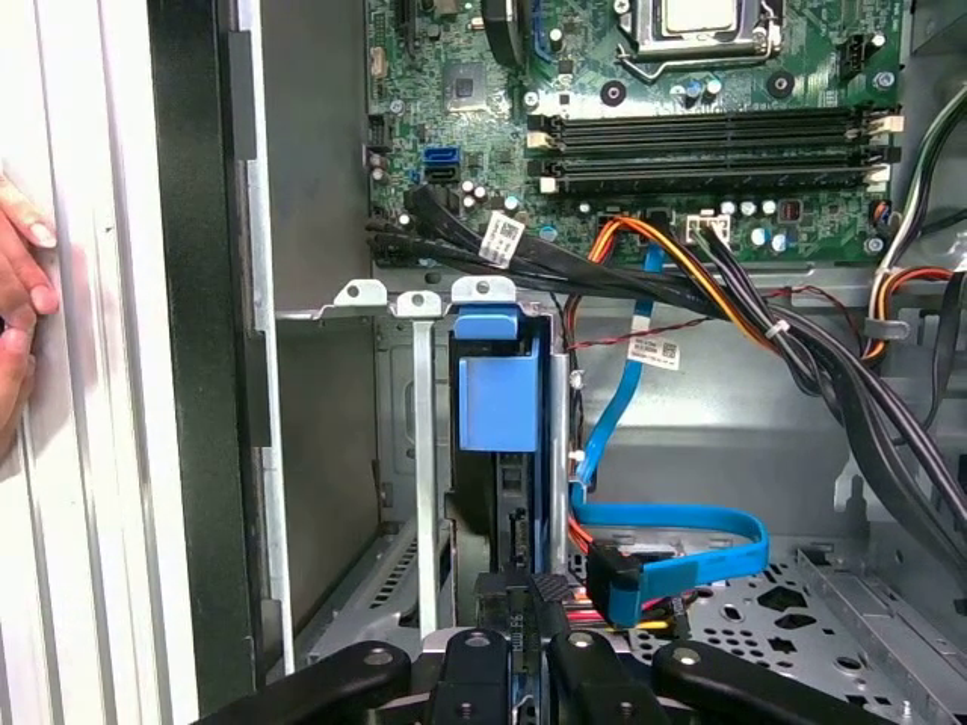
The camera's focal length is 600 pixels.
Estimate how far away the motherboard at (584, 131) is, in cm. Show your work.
Actual size: about 23.8 cm
Endpoints: (370, 131), (899, 131)
Apparent size = 899 - 370 = 529 px
Depth = focal length * actual size / apparent size = 600 * 23.8 / 529 = 27.0 cm
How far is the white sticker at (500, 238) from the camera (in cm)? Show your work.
Actual size: about 1.9 cm
Endpoints: (490, 261), (510, 217)
Apparent size = sqrt((510 - 490)^2 + (261 - 217)^2) = 48 px
Depth = focal length * actual size / apparent size = 600 * 1.9 / 48 = 23.8 cm
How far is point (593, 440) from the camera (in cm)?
26.1
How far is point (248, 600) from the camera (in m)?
0.164
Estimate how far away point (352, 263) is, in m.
0.281
